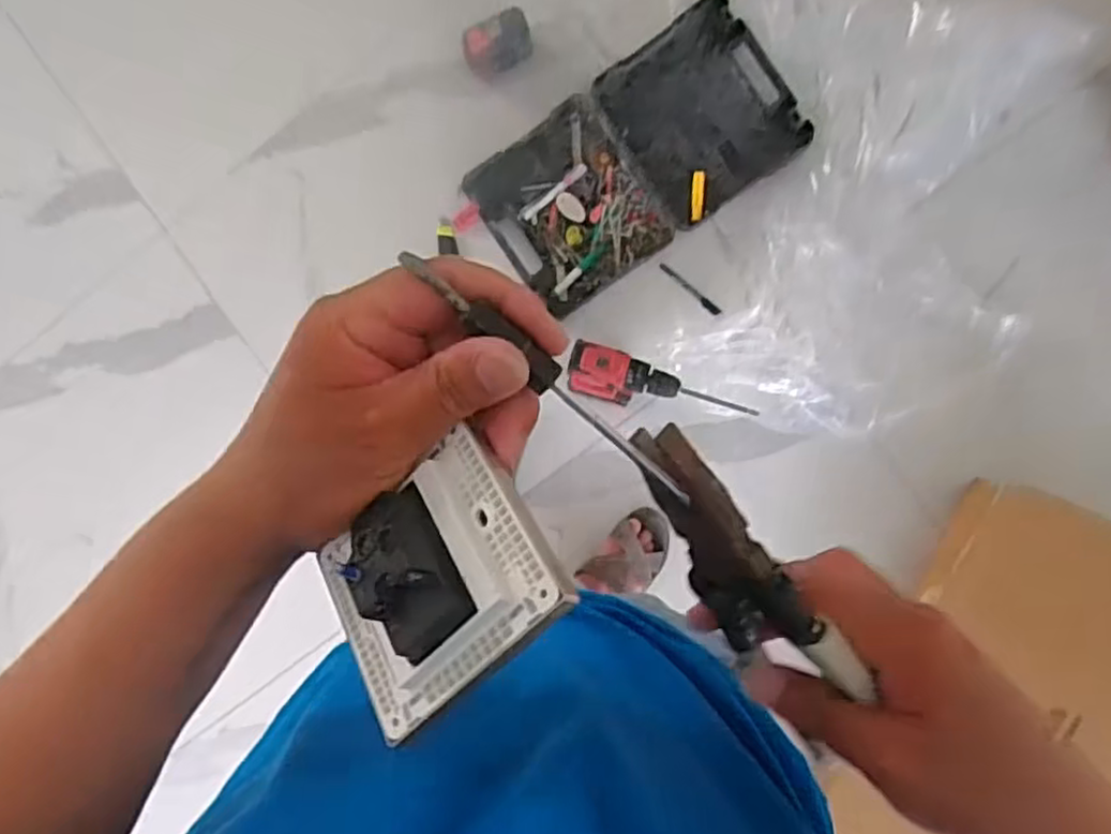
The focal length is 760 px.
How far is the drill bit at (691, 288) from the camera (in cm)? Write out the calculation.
Opposite edges: (660, 263), (720, 315)
Physical size ~ 13.8 cm
Size in pixels = sqrt((720 - 660)**2 + (315 - 263)**2) = 79 px
Depth = focal length * physical size / size in pixels = 760 * 13.8 / 79 = 132.8 cm
